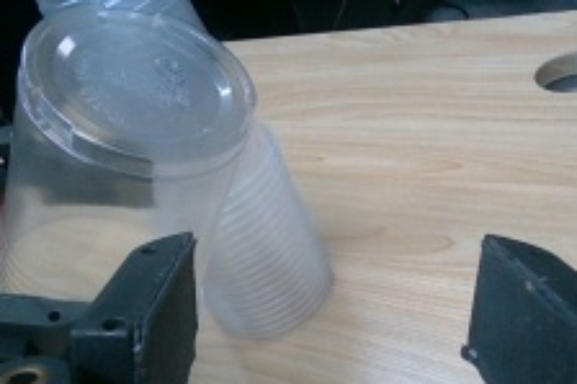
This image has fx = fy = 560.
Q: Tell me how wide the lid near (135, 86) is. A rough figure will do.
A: roughly 5 cm
